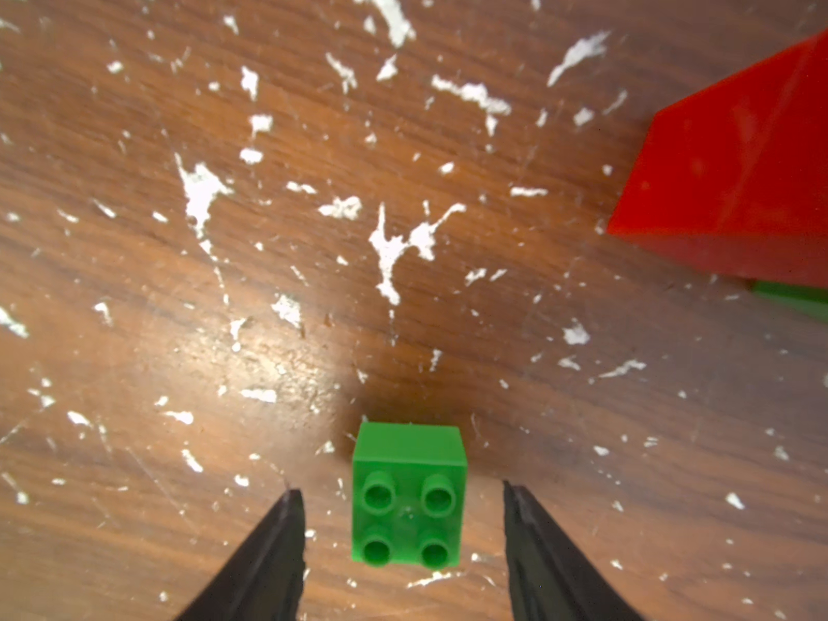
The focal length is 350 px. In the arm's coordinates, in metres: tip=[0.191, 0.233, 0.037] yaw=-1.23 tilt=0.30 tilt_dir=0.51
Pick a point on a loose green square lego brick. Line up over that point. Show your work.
Loose green square lego brick: at (408, 495)
Where the gripper would land: (397, 511)
Error right in the picture ≈ 0.003 m
Error up in the picture ≈ 0.004 m
Picture right, in the arm's axes = (cos(yaw), sin(yaw)) = (cos(-1.23), sin(-1.23)) = (0.334, -0.942)
Picture up, in the arm's axes = (-sin(yaw), cos(yaw)) = (0.942, 0.334)
Move = error right × picture right + error up × picture up = 0.003 × (0.334, -0.942) + 0.004 × (0.942, 0.334) = (0.005, -0.001) m
Target = tip + move = (0.191, 0.233) + (0.005, -0.001) = (0.196, 0.232) m
Length of the move = √(0.005² + (-0.001)²) = 0.005 m
Lined up to begin with (within 0.02 m)? 0.005 < 0.02, so yes
